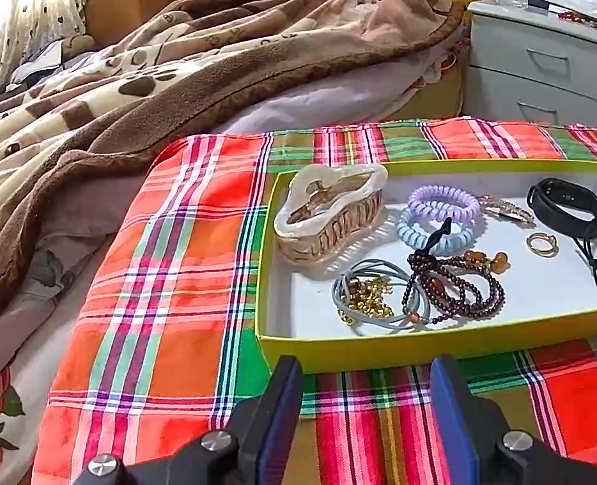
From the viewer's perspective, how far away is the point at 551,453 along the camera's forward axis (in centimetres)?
6.1

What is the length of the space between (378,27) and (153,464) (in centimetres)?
94.8

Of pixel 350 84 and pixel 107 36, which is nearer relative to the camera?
pixel 350 84

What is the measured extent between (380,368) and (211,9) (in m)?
1.417

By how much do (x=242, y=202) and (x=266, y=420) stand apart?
0.816ft

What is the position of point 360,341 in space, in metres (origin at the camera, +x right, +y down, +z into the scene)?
(0.028, 0.045, 0.172)

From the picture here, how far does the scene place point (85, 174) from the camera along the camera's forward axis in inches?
16.48

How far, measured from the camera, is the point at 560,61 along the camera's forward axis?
683 mm

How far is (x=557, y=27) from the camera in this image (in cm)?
64.0

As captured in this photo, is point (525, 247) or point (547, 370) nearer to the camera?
point (547, 370)

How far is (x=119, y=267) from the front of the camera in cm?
27.9

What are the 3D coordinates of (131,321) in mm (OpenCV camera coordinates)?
(-111, 50, 240)

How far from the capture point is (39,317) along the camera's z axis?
38.5 centimetres

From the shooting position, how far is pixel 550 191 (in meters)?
0.270

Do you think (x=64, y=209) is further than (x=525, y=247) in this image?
Yes

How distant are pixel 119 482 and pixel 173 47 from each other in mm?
1088

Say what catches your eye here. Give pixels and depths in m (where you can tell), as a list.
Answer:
- black wristband (566, 205)
- dark bead bracelet (457, 288)
- gold ring (542, 245)
- plaid cloth (160, 285): 0.260 m
- yellow-rimmed tray (454, 346)

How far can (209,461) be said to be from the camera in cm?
7.2
